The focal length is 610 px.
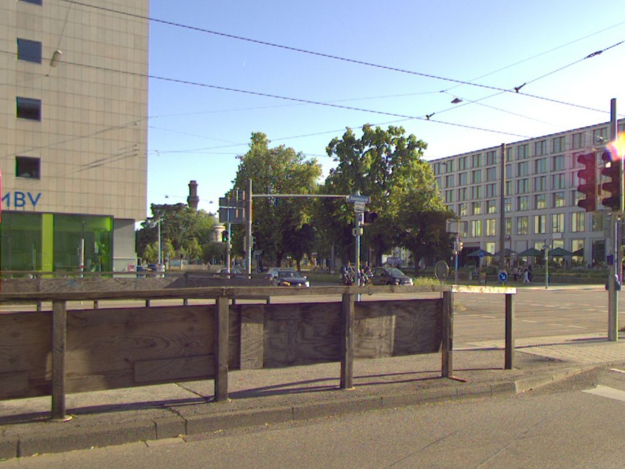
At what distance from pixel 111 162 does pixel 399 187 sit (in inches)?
1298

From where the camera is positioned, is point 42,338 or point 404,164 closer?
point 42,338

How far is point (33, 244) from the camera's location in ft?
122

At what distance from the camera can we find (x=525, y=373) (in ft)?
23.9

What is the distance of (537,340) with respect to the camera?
34.3ft

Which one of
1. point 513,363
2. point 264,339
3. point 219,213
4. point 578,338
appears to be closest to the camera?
point 264,339

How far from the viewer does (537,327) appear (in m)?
13.4

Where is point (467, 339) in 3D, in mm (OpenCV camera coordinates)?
(2884, 1859, 11157)

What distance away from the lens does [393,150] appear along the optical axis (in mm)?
67300

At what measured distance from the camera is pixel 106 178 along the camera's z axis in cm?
3860

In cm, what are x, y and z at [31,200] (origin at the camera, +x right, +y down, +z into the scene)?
(-1482, -170, 3279)

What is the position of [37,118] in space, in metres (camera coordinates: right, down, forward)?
(-16.23, -6.53, 36.89)

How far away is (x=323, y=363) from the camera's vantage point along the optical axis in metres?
7.95

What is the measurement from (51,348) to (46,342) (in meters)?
0.07

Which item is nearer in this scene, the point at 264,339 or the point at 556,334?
the point at 264,339

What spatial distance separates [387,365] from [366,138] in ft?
205

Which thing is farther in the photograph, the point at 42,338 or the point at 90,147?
the point at 90,147

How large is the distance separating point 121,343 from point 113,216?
1394 inches

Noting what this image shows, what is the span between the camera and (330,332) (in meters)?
6.52

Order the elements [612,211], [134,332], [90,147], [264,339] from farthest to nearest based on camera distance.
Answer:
[90,147]
[612,211]
[264,339]
[134,332]

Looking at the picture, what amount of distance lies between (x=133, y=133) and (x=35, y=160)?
23.5ft

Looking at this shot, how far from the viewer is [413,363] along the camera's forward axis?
314 inches

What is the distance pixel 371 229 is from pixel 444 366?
56.2 metres
